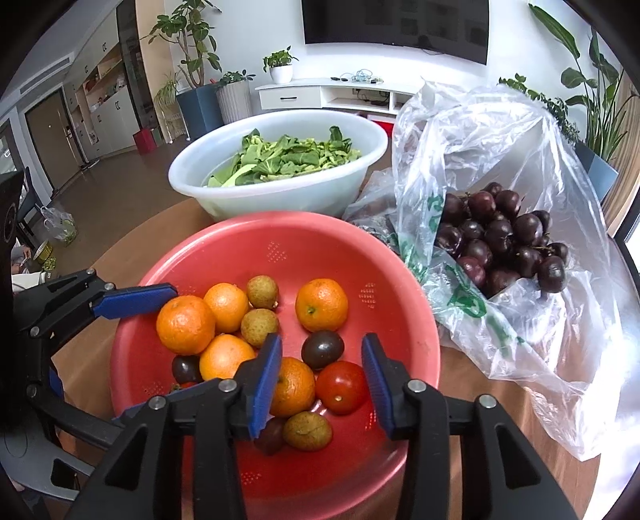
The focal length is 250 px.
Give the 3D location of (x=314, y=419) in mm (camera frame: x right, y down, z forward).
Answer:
(-3, 78, 119)

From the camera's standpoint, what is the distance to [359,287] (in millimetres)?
167

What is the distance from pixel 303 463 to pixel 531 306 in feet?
0.608

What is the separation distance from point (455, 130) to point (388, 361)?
0.168 metres

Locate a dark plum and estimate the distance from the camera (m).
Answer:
[322, 349], 0.145 m

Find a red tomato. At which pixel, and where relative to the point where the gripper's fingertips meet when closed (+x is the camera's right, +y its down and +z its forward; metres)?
[341,387], offset (0.010, 0.024, -0.004)

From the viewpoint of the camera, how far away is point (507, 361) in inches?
4.84

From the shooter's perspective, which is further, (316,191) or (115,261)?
(115,261)

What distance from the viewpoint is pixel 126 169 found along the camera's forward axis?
1.847 meters

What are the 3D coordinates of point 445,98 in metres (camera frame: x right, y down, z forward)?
(0.096, -0.137, 0.132)

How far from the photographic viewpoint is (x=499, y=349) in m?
0.124

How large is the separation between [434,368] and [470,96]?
20.1cm

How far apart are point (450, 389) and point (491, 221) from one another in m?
0.147

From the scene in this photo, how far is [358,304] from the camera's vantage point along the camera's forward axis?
17.0cm

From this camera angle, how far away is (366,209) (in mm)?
199

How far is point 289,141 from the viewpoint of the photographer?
0.849ft

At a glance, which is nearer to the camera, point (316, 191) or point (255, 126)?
point (316, 191)

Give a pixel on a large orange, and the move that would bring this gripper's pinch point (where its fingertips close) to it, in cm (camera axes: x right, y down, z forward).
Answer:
[185,325], offset (-8.3, -0.7, 0.1)

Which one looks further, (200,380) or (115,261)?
(115,261)

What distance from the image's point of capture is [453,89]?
132mm

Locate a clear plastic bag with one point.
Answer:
(520, 168)

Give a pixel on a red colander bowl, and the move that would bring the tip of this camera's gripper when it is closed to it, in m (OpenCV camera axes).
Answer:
(240, 248), offset (-0.063, -0.059, 0.053)
